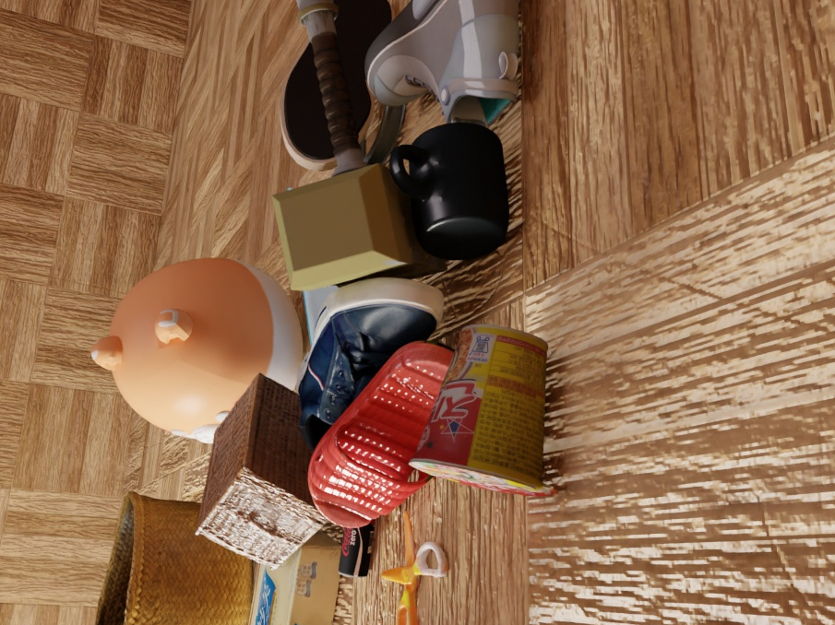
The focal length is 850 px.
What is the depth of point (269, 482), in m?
0.93
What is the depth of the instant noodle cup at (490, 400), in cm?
63.6
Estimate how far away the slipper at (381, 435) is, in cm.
78.2
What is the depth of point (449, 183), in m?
0.69
